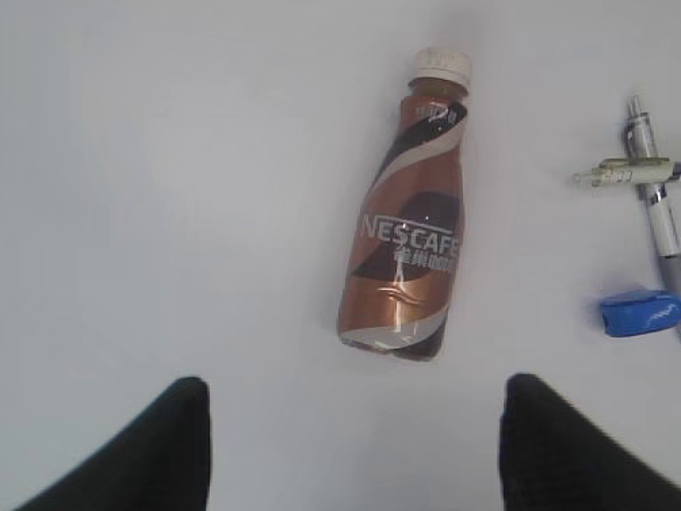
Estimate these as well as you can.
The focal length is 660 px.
| point (490, 340) depth (from camera) | 39 cm |
| viewer distance to point (511, 126) | 39 cm |
| depth at point (542, 347) | 39 cm |
| additional distance point (584, 362) beyond point (396, 305) | 6 cm |
| camera-to-point (672, 264) distance | 39 cm |
| depth at point (337, 368) | 39 cm |
| range point (490, 340) to point (584, 362) | 6 cm |
